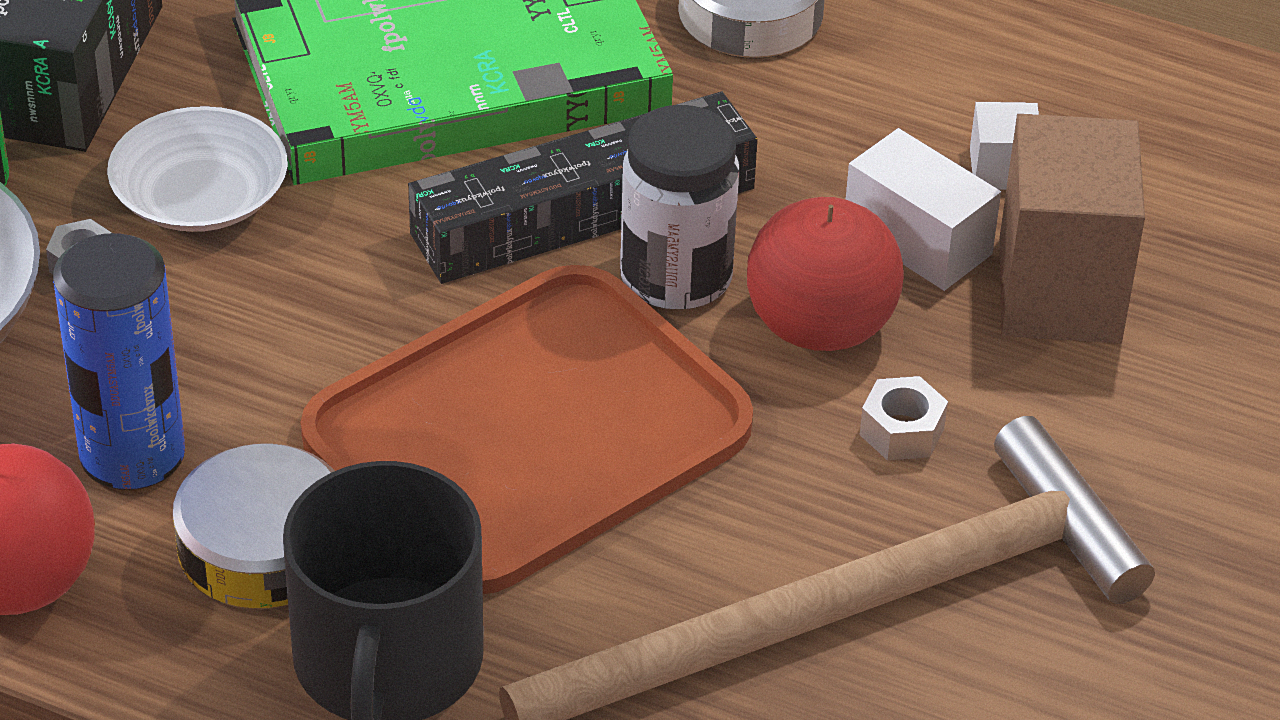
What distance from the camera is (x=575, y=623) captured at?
155.8cm

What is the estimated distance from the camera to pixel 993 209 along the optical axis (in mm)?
1722

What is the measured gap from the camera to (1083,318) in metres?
1.691

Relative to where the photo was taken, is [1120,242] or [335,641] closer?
[335,641]

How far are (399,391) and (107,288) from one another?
0.196 meters

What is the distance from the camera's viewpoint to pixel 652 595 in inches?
61.90

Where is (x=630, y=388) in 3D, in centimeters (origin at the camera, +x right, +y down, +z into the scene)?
(-0.5, 1.5, 166.7)

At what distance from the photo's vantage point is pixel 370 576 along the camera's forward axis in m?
1.568

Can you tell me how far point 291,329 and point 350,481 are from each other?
20.0cm

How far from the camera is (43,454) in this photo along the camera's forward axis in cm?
153.7

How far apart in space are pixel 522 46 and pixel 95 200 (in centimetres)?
25.6

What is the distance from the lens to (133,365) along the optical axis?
1.548 meters

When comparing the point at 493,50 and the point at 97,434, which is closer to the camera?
the point at 97,434

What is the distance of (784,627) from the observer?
1.537 m

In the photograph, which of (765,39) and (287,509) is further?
(765,39)

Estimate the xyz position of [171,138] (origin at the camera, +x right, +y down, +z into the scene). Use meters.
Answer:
(-0.260, -0.123, 1.782)

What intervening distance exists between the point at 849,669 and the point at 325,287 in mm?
373
